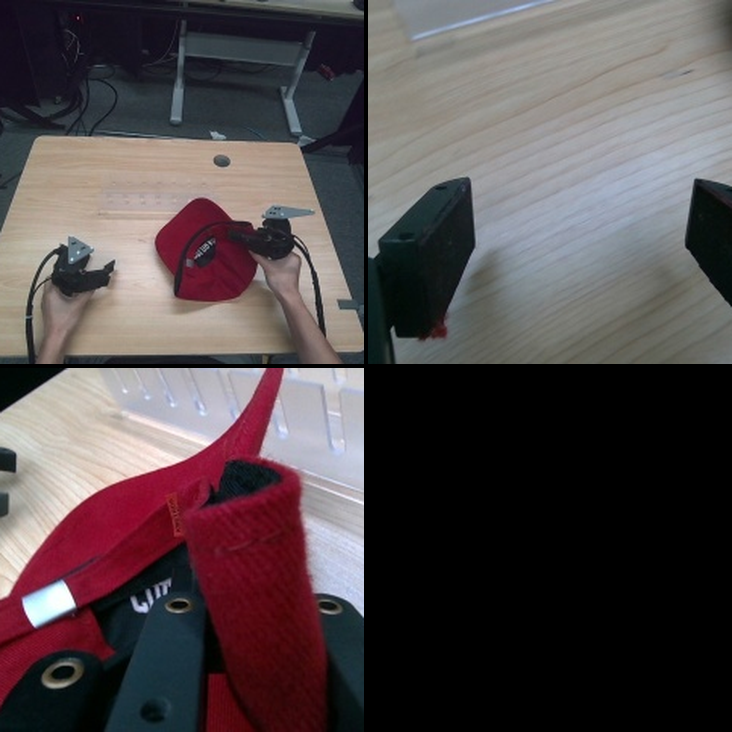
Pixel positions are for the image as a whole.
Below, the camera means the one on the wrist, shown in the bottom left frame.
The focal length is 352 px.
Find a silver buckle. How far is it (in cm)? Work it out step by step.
Position in the image: (49, 603)
Edges: (26, 615), (69, 593)
Apparent size = √((69 − 26)² + (615 − 593)²) = 48 px
Real size ≈ 2.6 cm
Depth = focal length × real size ÷ apparent size = 352 × 2.6 ÷ 48 = 19.1 cm
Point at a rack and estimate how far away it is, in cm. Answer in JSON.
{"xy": [313, 410], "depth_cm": 18.9}
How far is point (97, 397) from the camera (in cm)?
41.9
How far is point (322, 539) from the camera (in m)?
0.199
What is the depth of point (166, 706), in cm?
5.3
